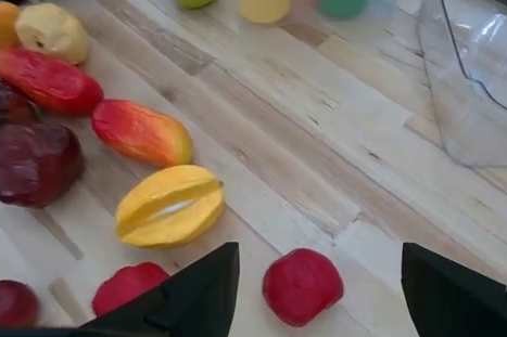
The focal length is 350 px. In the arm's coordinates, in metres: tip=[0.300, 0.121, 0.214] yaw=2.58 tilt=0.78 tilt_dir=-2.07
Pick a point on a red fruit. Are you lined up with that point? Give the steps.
Red fruit: at (303, 284)
Spot straight below the gripper: (315, 314)
Offset right in the picture ≈ -0.009 m
Offset up in the picture ≈ 0.022 m
Picture right, in the arm's axes = (cos(yaw), sin(yaw)) = (cos(2.58), sin(2.58)) = (-0.846, 0.533)
Picture up, in the arm's axes = (-sin(yaw), cos(yaw)) = (-0.533, -0.846)
Move = offset right * picture right + offset up * picture up = -0.009 * (-0.846, 0.533) + 0.022 * (-0.533, -0.846) = (-0.004, -0.023) m
Target = tip + move = (0.300, 0.121) + (-0.004, -0.023) = (0.296, 0.098) m
Length of the move = sqrt((-0.004)^2 + (-0.023)^2) = 0.023 m
Lined up (within 0.02 m)? 0.023 >= 0.02, so no
